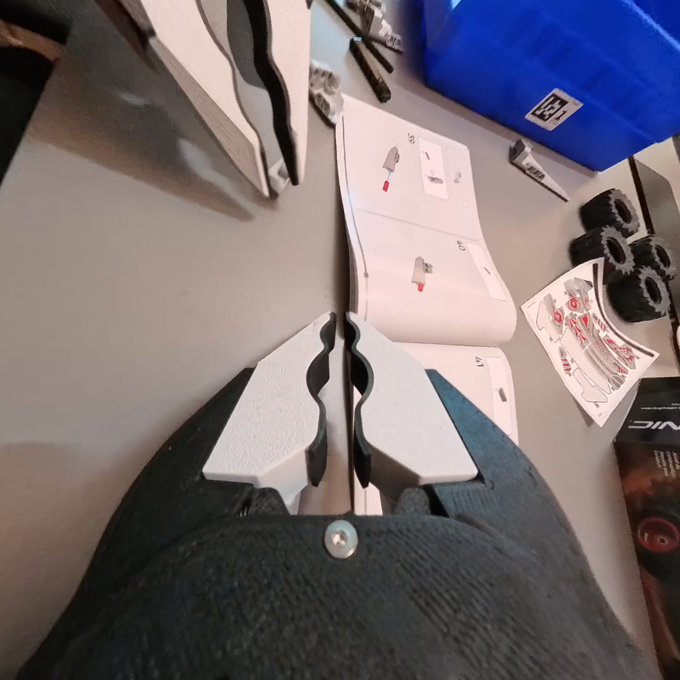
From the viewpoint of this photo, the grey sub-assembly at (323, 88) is 20.9 centimetres away.
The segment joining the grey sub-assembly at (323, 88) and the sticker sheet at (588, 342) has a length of 31.1 centimetres.
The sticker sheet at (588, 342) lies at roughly 26.5 centimetres from the camera.
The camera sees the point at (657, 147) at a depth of 45.9 centimetres.
